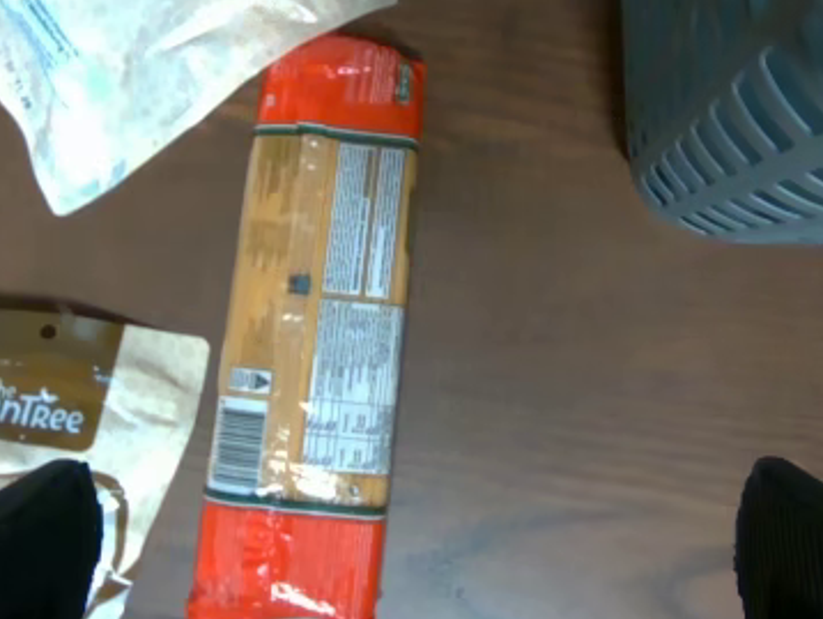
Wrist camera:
The left-right offset of the PanTree pouch seen at (10, 390) with respect to the end effector is 18.1 cm to the left.
Measured at the fingertips, my distance to the white pouch seen at (127, 17) is 34.3 cm.
Depth-wise, along the approach, the orange pack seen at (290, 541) lies in front of the fingers by 17.6 cm.
Measured left/right from the fingertips, the orange pack sits 4.8 cm to the left.
